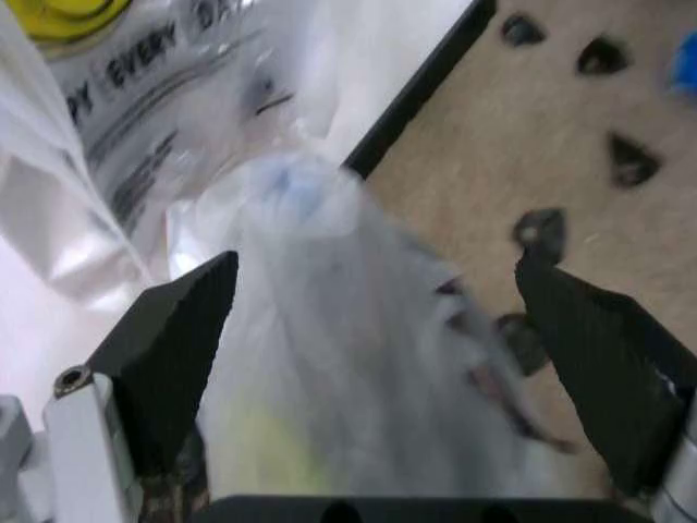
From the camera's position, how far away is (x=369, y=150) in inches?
21.75

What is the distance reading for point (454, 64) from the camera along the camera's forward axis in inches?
23.72

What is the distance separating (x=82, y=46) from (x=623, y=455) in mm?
354

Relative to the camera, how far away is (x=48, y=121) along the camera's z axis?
7.69 inches

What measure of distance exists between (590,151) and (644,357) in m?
0.484

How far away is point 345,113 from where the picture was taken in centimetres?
49.7

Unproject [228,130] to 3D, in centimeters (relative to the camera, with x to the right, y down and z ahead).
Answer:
(-11.3, -9.7, 34.3)

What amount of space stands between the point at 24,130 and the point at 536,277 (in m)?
0.260

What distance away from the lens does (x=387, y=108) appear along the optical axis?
21.58 inches

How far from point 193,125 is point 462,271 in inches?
13.24

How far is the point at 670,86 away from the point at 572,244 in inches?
8.75

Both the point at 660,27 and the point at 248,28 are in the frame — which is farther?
the point at 660,27

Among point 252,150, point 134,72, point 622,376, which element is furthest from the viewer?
point 252,150

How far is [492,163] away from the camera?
19.98 inches

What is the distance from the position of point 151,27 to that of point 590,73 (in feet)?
1.858

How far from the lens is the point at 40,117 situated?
19.3cm

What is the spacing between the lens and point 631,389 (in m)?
0.078

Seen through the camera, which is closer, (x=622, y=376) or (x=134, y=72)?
(x=622, y=376)

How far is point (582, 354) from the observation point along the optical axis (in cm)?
9.3

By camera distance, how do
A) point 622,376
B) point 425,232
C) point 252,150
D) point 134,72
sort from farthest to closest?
point 425,232
point 252,150
point 134,72
point 622,376

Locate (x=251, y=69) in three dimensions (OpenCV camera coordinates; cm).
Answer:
(-8.2, -12.8, 30.9)

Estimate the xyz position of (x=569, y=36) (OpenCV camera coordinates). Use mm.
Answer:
(353, -269, 553)

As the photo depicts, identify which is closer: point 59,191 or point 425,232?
point 59,191
